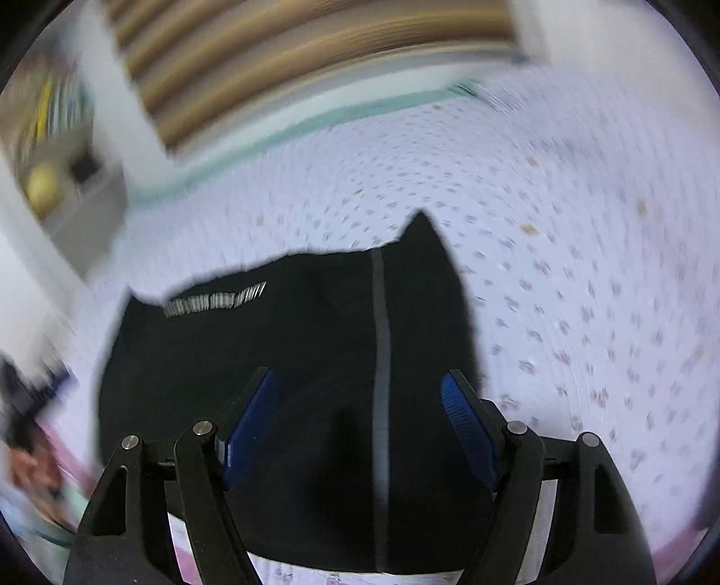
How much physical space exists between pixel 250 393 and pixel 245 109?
1.10m

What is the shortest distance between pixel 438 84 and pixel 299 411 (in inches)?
39.71

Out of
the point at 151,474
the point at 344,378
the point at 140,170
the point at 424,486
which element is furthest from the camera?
the point at 140,170

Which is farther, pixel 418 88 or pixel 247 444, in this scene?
pixel 418 88

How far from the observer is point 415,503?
12.8 cm

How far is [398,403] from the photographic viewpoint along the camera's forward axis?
0.17 meters

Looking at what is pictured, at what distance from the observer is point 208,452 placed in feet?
0.21

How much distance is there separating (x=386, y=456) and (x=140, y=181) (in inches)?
62.54

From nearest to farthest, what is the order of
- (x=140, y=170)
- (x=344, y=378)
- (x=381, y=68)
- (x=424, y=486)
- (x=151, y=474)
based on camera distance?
(x=151, y=474) → (x=424, y=486) → (x=344, y=378) → (x=381, y=68) → (x=140, y=170)

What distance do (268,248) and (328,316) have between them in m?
0.29

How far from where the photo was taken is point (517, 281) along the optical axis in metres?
0.25

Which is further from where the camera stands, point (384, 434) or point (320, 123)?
point (320, 123)

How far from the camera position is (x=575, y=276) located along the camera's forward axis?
225mm

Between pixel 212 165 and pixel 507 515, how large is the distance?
129.2 cm

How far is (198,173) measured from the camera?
97.0 cm

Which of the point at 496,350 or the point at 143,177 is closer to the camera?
the point at 496,350

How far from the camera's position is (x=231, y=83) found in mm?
698

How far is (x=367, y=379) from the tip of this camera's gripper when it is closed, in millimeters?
58

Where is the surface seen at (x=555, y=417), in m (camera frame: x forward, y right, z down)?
(0.162, 0.153, 0.088)

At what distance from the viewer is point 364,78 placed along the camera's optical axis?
2.300ft

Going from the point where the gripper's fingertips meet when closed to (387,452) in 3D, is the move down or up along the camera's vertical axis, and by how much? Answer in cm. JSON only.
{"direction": "down", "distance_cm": 5.4}

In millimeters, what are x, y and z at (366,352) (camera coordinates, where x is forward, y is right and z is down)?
(200, 5, 35)

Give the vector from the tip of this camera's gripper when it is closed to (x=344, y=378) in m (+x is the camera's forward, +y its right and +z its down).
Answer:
(0.059, -0.012, 0.015)

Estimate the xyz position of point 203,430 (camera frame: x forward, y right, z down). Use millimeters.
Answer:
(69, -48, 39)

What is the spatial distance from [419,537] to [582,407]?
6.26 inches

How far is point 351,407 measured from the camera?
0.17 meters

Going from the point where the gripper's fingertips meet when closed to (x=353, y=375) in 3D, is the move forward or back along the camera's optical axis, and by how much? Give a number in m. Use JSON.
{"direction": "forward", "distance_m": 0.059}
